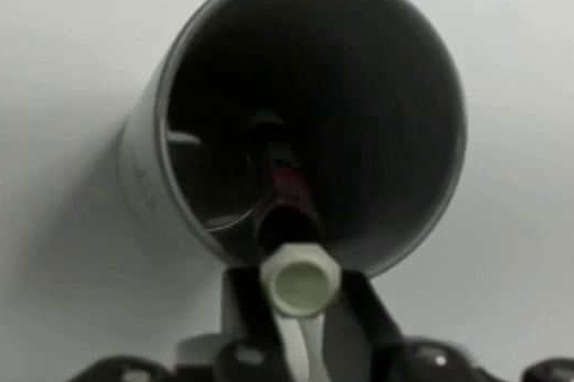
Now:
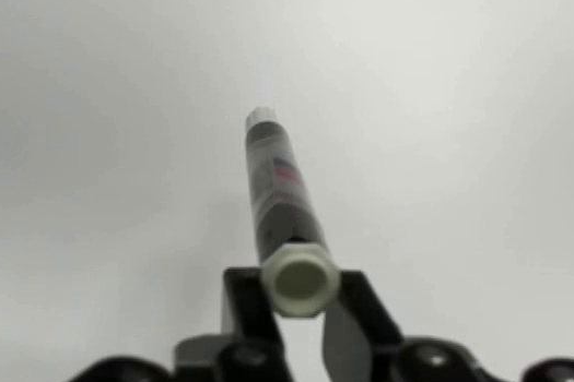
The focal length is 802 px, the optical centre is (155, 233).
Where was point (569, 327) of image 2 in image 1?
out of view
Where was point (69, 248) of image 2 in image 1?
hidden
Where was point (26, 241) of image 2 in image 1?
hidden
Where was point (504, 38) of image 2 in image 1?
out of view
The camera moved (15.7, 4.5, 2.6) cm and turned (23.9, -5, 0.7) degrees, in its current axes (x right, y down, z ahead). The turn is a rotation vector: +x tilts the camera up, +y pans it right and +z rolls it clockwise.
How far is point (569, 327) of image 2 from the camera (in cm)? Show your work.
Match in image 1: out of view, so can't triangulate
Depth by eye: about 32.3 cm
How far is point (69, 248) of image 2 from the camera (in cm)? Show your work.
Match in image 1: hidden, so can't triangulate
Depth by eye: about 31.8 cm
